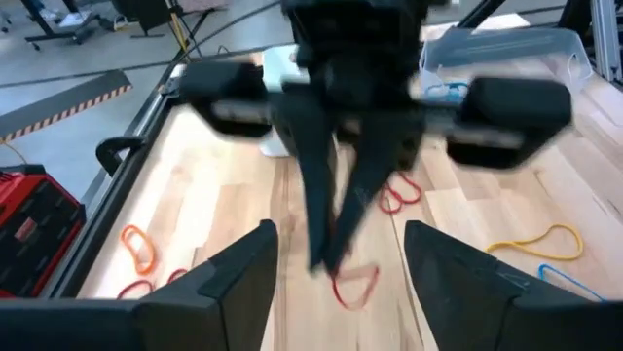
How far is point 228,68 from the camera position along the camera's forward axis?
0.17 m

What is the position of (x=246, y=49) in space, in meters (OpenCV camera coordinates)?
(-0.584, -1.115, 2.713)

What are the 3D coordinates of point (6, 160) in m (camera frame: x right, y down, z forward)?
(-2.065, -0.122, 2.095)

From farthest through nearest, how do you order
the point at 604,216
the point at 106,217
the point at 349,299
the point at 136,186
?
the point at 136,186 > the point at 106,217 > the point at 604,216 > the point at 349,299

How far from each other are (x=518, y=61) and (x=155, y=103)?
0.66m

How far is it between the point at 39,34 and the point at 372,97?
16.249 ft

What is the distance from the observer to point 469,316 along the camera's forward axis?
0.229 ft

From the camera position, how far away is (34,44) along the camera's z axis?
142.74 inches

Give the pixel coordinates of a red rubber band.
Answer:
(359, 286)

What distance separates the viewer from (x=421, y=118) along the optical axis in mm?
152

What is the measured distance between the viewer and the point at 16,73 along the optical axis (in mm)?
3101

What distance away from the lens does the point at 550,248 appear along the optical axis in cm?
30.9

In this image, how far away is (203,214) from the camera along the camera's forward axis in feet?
1.33

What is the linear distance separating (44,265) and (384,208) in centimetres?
162.9

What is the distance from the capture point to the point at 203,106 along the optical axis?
17.4 cm

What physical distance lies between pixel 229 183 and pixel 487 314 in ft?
1.33

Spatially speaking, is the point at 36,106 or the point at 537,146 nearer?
the point at 537,146

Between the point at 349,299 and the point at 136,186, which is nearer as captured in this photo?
the point at 349,299
